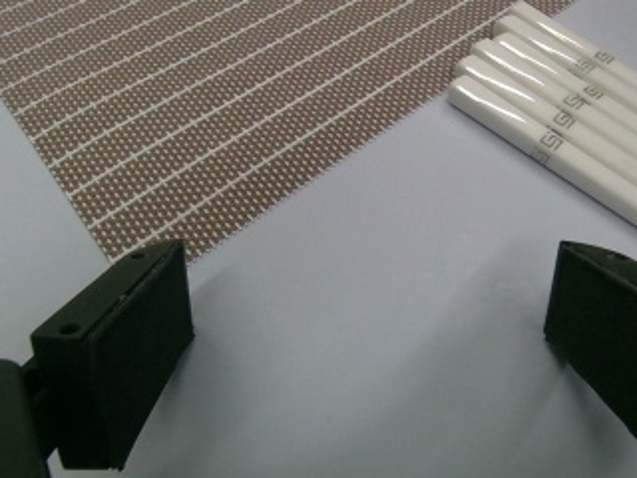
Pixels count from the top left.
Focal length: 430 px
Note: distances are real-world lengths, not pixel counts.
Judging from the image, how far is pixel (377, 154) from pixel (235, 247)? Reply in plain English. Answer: The Euclidean distance from pixel (377, 154) to pixel (235, 247) measures 4.8 cm.
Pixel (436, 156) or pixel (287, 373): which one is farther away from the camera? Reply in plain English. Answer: Of pixel (436, 156) and pixel (287, 373), the more remote from the camera is pixel (436, 156).
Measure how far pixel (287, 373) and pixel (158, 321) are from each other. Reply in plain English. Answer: The distance from pixel (287, 373) to pixel (158, 321) is 3.2 cm.
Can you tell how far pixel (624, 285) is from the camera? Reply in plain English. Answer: The camera is separated from pixel (624, 285) by 6.7 cm.
